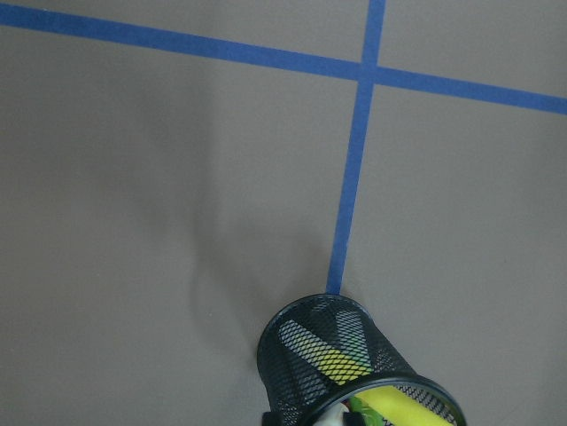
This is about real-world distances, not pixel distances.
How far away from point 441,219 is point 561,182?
91 mm

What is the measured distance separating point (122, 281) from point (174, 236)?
0.130ft

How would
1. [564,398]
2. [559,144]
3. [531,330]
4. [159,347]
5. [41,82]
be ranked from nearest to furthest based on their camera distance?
[41,82], [159,347], [559,144], [531,330], [564,398]

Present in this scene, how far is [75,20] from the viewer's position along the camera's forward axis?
207 millimetres

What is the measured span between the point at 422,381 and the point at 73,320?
7.57 inches

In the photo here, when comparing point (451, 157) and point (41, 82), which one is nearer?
point (41, 82)

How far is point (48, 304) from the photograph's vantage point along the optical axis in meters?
0.23

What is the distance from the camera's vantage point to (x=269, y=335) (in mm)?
255

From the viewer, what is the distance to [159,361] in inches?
9.99

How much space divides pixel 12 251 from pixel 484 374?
1.058ft

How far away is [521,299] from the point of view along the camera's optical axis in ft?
0.97

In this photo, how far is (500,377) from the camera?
12.12 inches

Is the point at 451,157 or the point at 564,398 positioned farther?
the point at 564,398

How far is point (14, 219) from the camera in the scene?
0.22 metres

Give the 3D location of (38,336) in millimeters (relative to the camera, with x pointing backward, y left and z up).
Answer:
(-237, 141, -70)

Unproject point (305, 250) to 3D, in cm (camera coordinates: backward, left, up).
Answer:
(-25.6, -1.4, -2.2)

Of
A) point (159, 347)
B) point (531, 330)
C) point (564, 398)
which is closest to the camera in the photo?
point (159, 347)

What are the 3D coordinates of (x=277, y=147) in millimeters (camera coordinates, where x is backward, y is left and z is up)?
(-239, 3, 39)

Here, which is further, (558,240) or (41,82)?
(558,240)

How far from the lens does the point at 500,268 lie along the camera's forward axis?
28.6 centimetres

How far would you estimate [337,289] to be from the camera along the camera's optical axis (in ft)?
0.87

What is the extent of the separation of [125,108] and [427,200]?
0.19 m

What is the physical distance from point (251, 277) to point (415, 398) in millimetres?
112
